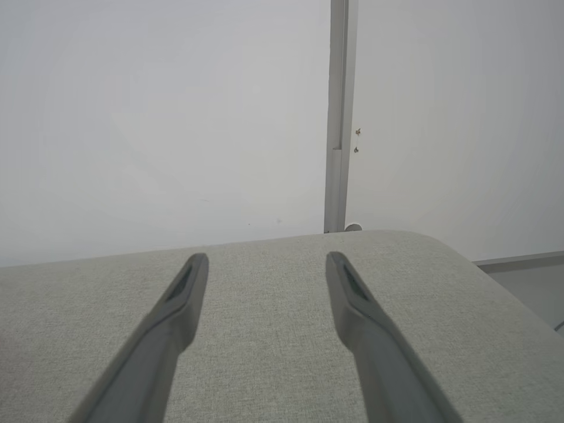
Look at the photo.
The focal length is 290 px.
[request] Find the depth of the surface at 359,220.
[reply] 68.0 centimetres
[request] Measured from the camera, is the surface at 299,127 farther than the surface at 148,341? (Y/N)
[reply] Y
[request] How far back from the lens is the surface at 77,37?
[reply] 41.8 centimetres
[request] Find the distance between the surface at 127,363 and the camera.
[reply] 6.2 centimetres
[request] distance the surface at 299,127 and the surface at 127,363
[reply] 52.0 centimetres
[request] What's the distance to the surface at 42,200 from the camera position?
[reply] 50.1 centimetres
[request] distance from camera to the surface at 187,318?
[reply] 8.0 centimetres
[request] How far do you reckon the surface at 359,220 is from the surface at 77,37?
[reply] 63.2 centimetres
